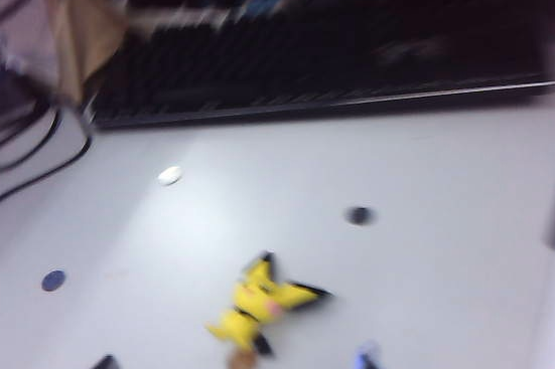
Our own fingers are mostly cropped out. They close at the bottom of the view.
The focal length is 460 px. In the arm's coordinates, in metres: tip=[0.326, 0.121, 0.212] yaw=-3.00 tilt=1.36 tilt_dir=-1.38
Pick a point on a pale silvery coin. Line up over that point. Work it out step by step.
Pale silvery coin: pixel (170, 176)
Going straight down, the gripper lands: below the picture
Offset right in the picture ≈ -0.138 m
Offset up in the picture ≈ 0.265 m
Picture right, in the arm's axes = (cos(yaw), sin(yaw)) = (cos(-3.00), sin(-3.00)) = (-0.990, -0.141)
Picture up, in the arm's axes = (-sin(yaw), cos(yaw)) = (0.141, -0.990)
Move = offset right × picture right + offset up × picture up = -0.138 × (-0.990, -0.141) + 0.265 × (0.141, -0.990) = (0.174, -0.243) m
New position = tip + move = (0.326, 0.121) + (0.174, -0.243) = (0.500, -0.122) m
Length of the move = √(0.174² + (-0.243)²) = 0.299 m
Already lined up (within 0.02 m)? 0.299 ≥ 0.02, so no
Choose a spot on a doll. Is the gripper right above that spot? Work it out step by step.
Doll: pixel (259, 311)
Going straight down, the gripper lands: below the picture
Offset right in the picture ≈ -0.043 m
Offset up in the picture ≈ 0.112 m
Picture right, in the arm's axes = (cos(yaw), sin(yaw)) = (cos(-3.00), sin(-3.00)) = (-0.990, -0.141)
Picture up, in the arm's axes = (-sin(yaw), cos(yaw)) = (0.141, -0.990)
Move = offset right × picture right + offset up × picture up = -0.043 × (-0.990, -0.141) + 0.112 × (0.141, -0.990) = (0.058, -0.105) m
New position = tip + move = (0.326, 0.121) + (0.058, -0.105) = (0.384, 0.016) m
Length of the move = √(0.058² + (-0.105)²) = 0.120 m
Lined up (within 0.02 m)? 0.120 ≥ 0.02, so no
